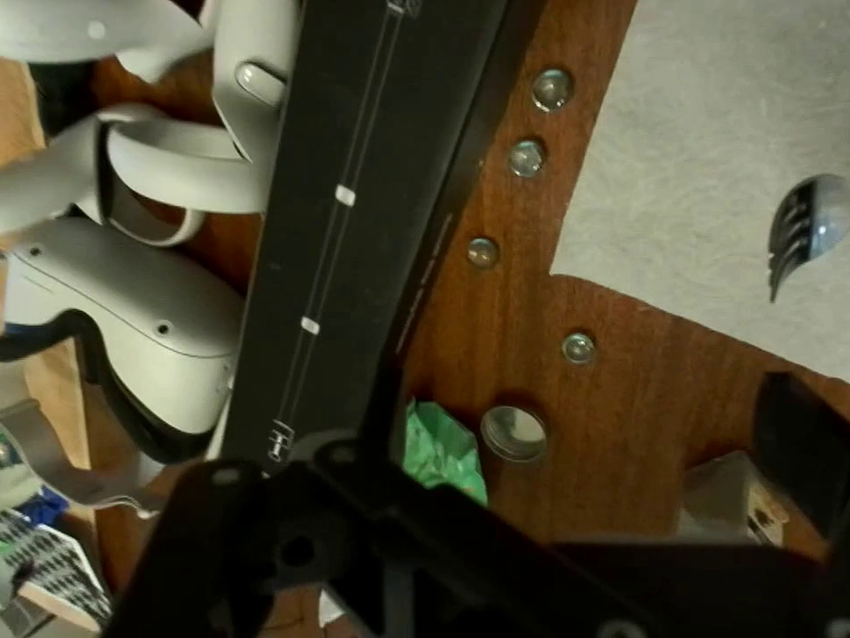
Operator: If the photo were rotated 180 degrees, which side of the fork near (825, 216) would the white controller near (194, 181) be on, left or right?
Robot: Right
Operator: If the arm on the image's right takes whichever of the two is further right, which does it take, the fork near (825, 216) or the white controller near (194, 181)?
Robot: The fork
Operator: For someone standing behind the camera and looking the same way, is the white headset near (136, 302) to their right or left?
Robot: Left
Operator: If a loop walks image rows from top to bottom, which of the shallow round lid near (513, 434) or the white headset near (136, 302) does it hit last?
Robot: The shallow round lid
